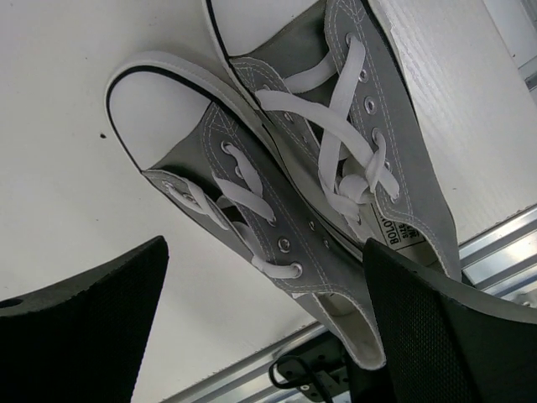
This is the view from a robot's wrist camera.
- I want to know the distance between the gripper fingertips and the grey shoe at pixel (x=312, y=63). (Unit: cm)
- approximately 9.6 cm
